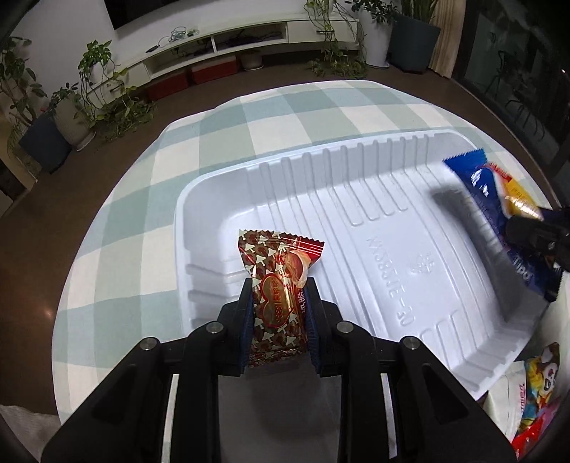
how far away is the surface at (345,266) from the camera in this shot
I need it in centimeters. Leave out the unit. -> 13.6
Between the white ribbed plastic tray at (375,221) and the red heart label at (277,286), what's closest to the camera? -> red heart label
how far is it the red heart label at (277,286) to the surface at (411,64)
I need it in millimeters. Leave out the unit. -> 2106
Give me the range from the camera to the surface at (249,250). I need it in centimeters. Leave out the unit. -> 11.2
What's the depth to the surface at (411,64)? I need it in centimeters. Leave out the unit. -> 122.8
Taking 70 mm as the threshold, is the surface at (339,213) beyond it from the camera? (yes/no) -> Yes
